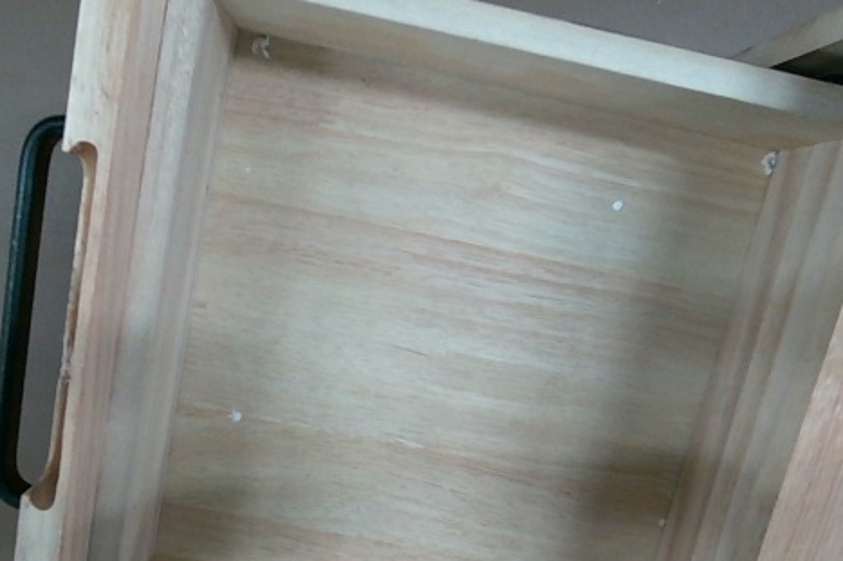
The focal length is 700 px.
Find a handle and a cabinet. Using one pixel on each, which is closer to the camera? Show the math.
Handle: at (24, 311), depth: about 29.2 cm
Cabinet: at (836, 536), depth: about 23.8 cm
Comparison: 23.8 < 29.2
Answer: cabinet
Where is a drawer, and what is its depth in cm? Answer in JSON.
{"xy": [421, 356], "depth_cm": 34.9}
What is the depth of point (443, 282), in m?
0.34
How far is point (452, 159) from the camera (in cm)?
32.9
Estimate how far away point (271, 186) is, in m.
0.33
